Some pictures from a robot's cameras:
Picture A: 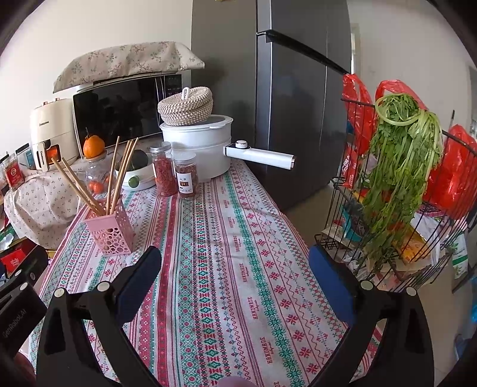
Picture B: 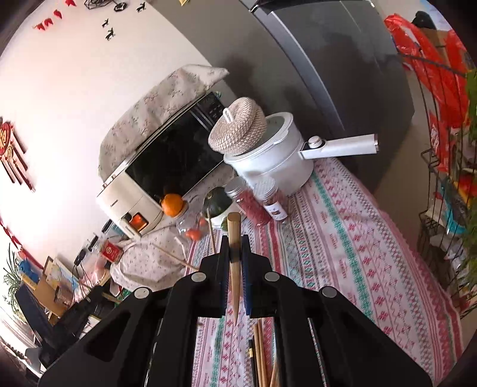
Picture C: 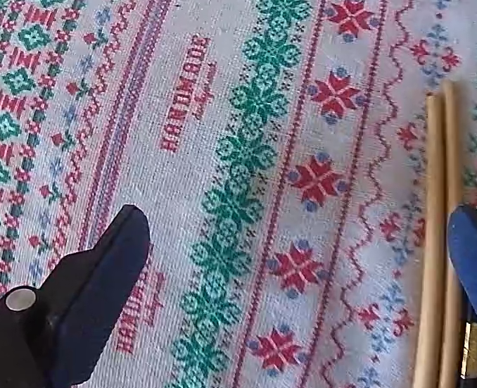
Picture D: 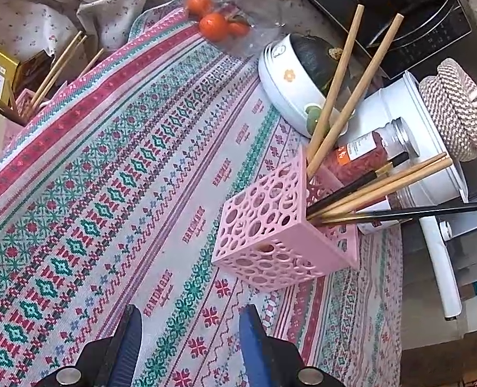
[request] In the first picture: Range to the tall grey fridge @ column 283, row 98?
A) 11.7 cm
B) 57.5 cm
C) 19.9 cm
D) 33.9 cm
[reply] B
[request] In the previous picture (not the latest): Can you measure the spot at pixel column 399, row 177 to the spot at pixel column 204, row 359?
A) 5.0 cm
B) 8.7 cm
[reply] B
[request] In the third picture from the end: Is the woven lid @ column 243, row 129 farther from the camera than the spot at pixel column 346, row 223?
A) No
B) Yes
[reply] B
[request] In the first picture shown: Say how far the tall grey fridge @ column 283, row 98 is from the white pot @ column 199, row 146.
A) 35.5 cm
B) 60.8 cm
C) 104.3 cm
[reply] A
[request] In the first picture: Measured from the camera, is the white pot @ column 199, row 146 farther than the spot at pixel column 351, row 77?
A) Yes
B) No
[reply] A
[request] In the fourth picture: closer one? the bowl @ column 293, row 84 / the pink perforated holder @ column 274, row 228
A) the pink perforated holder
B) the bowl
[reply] A
